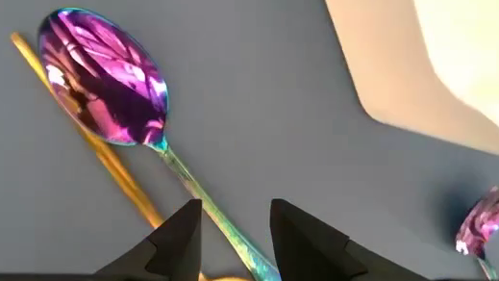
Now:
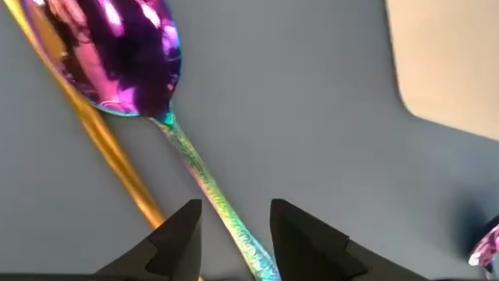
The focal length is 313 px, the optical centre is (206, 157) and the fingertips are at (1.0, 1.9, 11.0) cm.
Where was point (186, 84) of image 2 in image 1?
[176, 117]
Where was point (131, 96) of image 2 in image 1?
[130, 130]
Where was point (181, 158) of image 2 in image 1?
[176, 175]
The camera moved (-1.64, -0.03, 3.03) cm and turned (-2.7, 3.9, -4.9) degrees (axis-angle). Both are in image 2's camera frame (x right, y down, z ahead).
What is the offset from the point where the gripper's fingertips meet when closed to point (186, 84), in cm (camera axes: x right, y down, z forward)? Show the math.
In image 1: (176, 117)
Lens distortion: small
Without the rotation = (176, 117) rotated by (2.7, -3.9, 4.9) degrees = (158, 98)
Disparity in x = 158 − 186 = -28 px
Pixels from centre = 158 − 206 = -48 px
Depth = (focal length × move right − pixels from centre × move ahead) ÷ disparity = (313 × (-1.64) − (-48) × 3.03) ÷ (-28) = (-513.32 − (-145.44)) ÷ (-28) = -367.88 ÷ (-28) = 13.1 cm
Right of the camera = (x − centre x) × depth ÷ focal length = (186 − 206) × 13.1 ÷ 313 = -0.8 cm
Down from the camera = (y − centre y) × depth ÷ focal length = (84 − 157) × 13.1 ÷ 313 = -3.1 cm
Offset = (right, down, depth) − fingertips = (-0.8, -3.1, 13.1) − (1.0, 1.9, 11.0) = (-1.8, -5.0, 2.1) cm
Between the fingers? no
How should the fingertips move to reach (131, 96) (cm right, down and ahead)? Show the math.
In image 1: (130, 130)
Lens distortion: small
Without the rotation = (130, 130) rotated by (2.7, -3.9, 4.9) degrees = (110, 107)
Disparity in x = 110 − 131 = -21 px
Pixels from centre = 110 − 206 = -96 px
Depth = (focal length × move right − pixels from centre × move ahead) ÷ disparity = (313 × (-1.64) − (-96) × 3.03) ÷ (-21) = (-513.32 − (-290.88)) ÷ (-21) = -222.44 ÷ (-21) = 10.6 cm
Right of the camera = (x − centre x) × depth ÷ focal length = (131 − 206) × 10.6 ÷ 313 = -2.5 cm
Down from the camera = (y − centre y) × depth ÷ focal length = (96 − 157) × 10.6 ÷ 313 = -2.1 cm
Offset = (right, down, depth) − fingertips = (-2.5, -2.1, 10.6) − (1.0, 1.9, 11.0) = (-3.5, -4.0, -0.4) cm
Between the fingers? no
